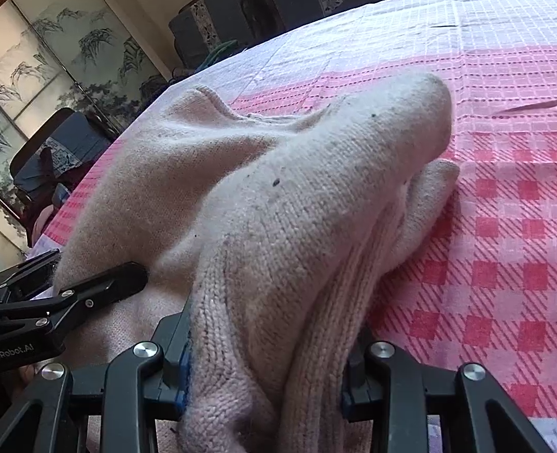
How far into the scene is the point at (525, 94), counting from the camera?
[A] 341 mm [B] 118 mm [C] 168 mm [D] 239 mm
[C]
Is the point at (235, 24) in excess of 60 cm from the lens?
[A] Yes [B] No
[A]
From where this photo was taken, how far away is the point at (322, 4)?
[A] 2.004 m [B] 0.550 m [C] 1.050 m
[C]
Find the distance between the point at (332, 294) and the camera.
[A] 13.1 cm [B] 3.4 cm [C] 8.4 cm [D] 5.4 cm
[C]
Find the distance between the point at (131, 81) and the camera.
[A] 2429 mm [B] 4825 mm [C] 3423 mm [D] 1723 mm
[D]
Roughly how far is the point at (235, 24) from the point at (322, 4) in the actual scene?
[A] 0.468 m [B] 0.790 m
[A]
